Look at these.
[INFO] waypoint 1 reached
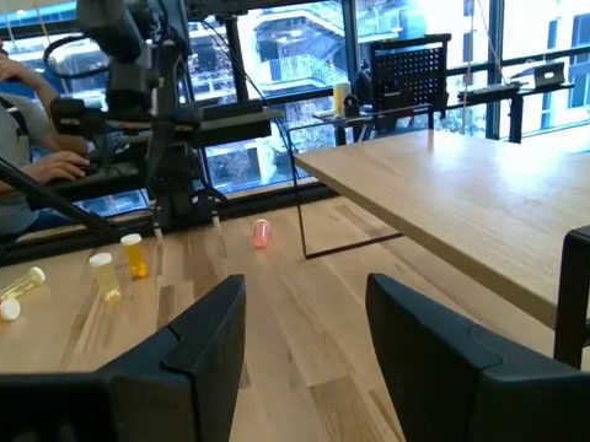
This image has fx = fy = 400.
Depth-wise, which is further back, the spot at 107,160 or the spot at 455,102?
The spot at 455,102

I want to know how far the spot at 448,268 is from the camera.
0.494 m

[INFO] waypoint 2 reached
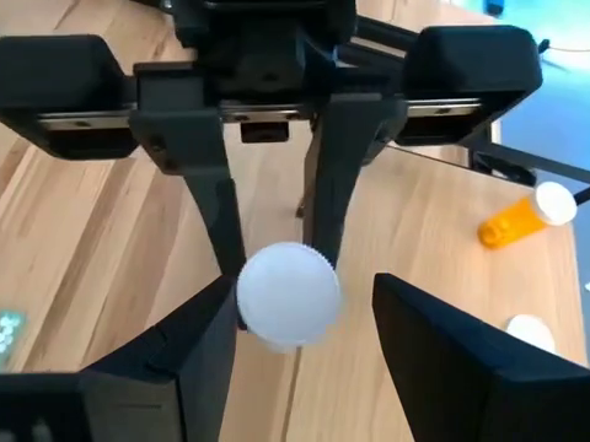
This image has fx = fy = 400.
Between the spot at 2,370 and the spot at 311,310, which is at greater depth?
The spot at 2,370

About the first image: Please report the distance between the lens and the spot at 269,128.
1.157 m

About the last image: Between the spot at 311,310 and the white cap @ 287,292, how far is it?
0.008 m

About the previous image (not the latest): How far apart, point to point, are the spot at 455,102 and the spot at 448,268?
2.390 m

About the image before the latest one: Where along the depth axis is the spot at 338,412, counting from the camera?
0.305 m

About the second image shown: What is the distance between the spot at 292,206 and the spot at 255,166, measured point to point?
0.064 m

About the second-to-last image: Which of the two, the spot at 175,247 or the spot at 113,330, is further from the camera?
The spot at 175,247

